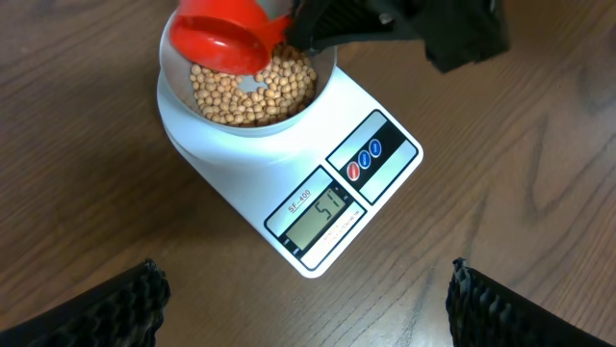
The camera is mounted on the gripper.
[INFO] gripper approach distance the display: 14 cm
[INFO] the red scoop depth along approach from the fingertips: 15 cm
[INFO] TCP centering move for the red scoop: 5 cm left and 6 cm up
[INFO] forward gap from fingertips along the approach axis to the white scale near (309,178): 16 cm
